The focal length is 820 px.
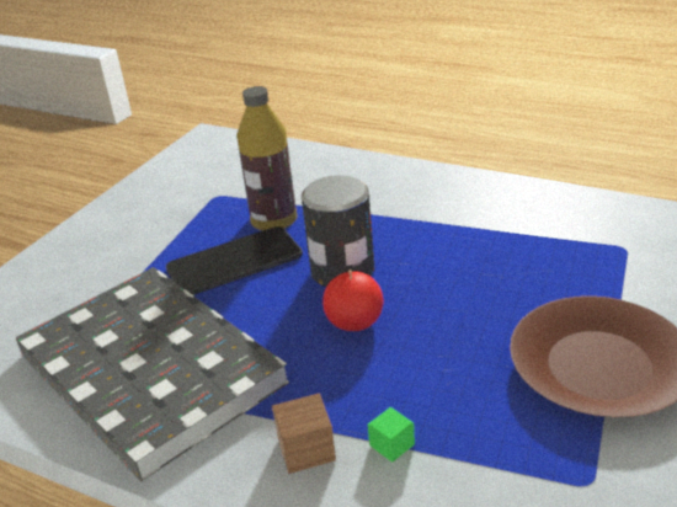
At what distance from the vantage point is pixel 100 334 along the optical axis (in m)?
0.85

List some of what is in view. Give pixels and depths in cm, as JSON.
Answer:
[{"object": "block", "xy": [392, 435], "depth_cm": 70.1}, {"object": "book", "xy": [152, 369], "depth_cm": 80.2}, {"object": "bottle", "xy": [265, 163], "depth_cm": 98.2}, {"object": "plate", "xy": [603, 356], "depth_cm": 79.2}]

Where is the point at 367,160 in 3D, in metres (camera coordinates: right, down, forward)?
(0.041, -0.133, 1.171)

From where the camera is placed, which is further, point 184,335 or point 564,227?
point 564,227

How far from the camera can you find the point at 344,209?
86.1 centimetres

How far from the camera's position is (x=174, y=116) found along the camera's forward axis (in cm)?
286.9

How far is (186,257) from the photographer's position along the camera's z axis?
988 mm

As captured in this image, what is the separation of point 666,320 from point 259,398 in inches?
15.89

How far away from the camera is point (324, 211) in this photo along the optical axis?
0.86 meters

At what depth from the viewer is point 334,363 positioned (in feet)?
2.70

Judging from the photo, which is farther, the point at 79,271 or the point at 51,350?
the point at 79,271

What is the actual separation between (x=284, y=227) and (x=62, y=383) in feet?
1.14

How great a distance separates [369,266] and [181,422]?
0.937 ft

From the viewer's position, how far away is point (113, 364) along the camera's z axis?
813 millimetres

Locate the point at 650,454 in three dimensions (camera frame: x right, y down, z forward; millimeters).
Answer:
(264, 170, 695)

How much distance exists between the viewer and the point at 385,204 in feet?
3.50

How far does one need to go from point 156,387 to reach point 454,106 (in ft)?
7.01

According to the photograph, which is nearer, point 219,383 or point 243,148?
point 219,383
